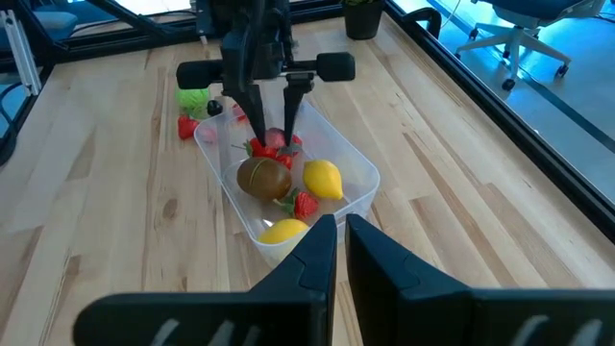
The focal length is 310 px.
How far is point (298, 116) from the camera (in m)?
0.429
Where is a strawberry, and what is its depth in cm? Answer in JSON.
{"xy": [300, 205], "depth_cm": 33.9}
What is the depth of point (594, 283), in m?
0.313
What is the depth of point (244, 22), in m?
0.296
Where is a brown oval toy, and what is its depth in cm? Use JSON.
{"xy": [263, 176], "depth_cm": 35.5}
